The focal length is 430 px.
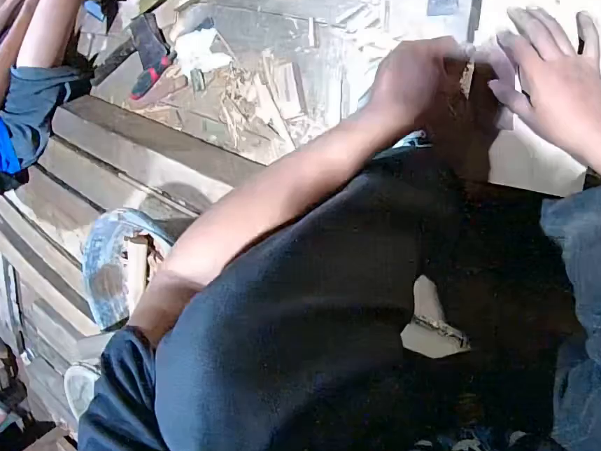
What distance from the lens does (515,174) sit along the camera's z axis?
1.336 ft

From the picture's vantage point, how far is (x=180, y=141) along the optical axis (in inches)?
31.04

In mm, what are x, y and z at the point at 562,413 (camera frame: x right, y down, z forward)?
(154, 117, 208)

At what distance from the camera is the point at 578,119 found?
306mm

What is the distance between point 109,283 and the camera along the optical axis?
2.063ft

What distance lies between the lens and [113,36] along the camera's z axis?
91.2 cm

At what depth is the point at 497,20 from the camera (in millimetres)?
382

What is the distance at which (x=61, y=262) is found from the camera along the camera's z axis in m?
0.964

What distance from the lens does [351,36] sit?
0.626m

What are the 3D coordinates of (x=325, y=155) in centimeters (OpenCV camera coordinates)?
(2.0, -5.8, 35.4)

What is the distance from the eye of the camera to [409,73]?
1.197 feet

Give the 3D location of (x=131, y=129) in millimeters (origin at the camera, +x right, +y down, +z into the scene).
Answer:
(-344, -185, 789)
